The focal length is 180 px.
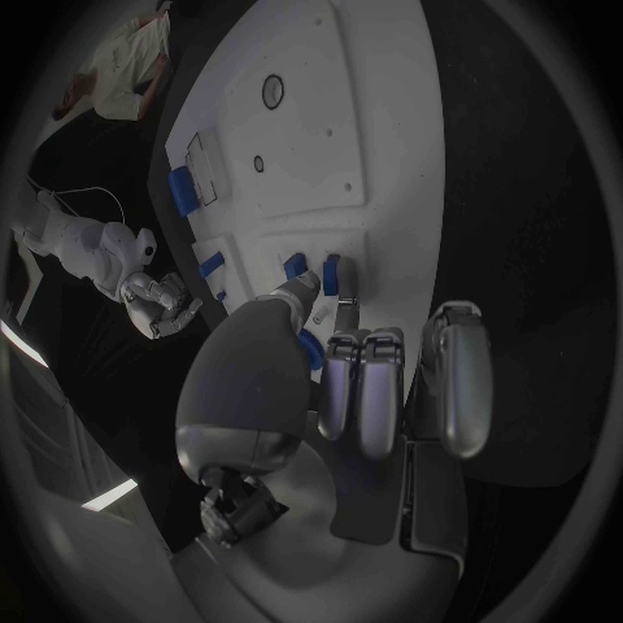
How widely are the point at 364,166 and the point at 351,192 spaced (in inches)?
0.65

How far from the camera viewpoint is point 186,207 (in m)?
0.20

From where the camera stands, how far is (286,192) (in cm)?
13.0

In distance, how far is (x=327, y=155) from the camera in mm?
99

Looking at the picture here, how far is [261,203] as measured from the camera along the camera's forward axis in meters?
0.15

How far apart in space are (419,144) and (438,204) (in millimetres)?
31

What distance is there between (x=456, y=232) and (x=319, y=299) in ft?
0.43

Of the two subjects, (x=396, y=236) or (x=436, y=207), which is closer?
(x=436, y=207)

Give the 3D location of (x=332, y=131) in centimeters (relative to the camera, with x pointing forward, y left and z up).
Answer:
(8.8, -1.2, 9.1)

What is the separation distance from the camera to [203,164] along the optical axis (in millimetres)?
146

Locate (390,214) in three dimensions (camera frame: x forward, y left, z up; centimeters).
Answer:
(10.6, -5.1, 5.3)

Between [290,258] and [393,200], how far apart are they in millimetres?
93

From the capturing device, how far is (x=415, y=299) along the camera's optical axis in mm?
126

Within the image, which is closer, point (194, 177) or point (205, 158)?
point (205, 158)

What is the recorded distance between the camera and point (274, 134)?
0.11 m

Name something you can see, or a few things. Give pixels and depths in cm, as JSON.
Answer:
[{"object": "blue gear", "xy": [312, 348], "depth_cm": 22.0}]

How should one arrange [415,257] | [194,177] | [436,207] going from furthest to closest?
[194,177] > [415,257] > [436,207]

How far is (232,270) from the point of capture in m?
0.23
